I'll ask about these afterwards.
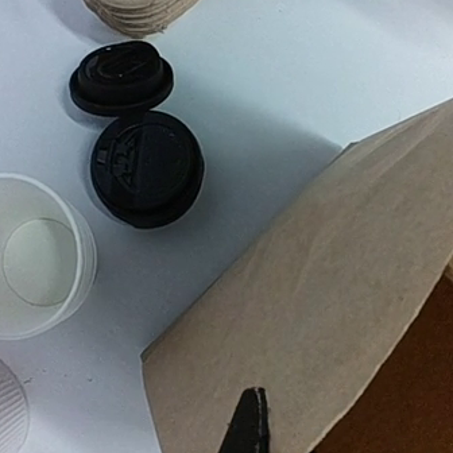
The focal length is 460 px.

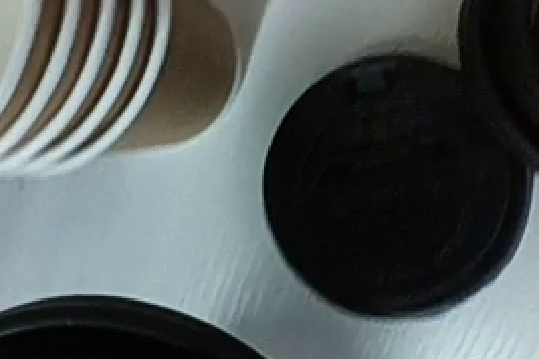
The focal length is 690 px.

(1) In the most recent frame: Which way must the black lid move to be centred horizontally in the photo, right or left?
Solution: left
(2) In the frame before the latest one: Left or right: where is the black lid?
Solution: left
